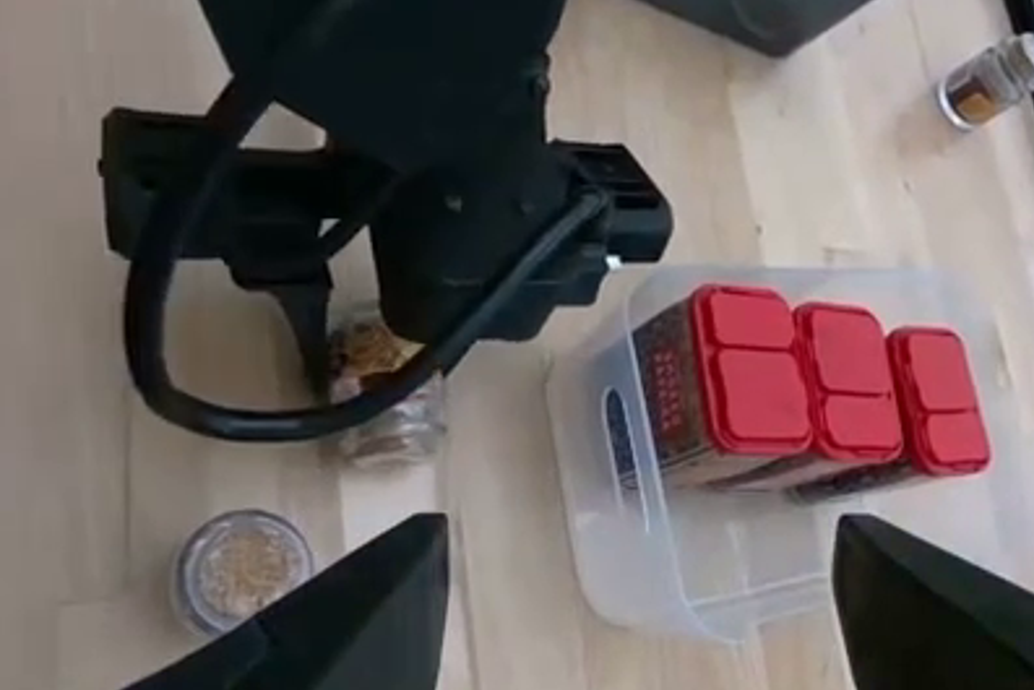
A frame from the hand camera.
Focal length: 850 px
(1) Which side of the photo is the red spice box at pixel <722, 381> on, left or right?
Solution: right
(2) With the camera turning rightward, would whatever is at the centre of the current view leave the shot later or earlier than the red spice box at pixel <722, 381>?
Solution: earlier
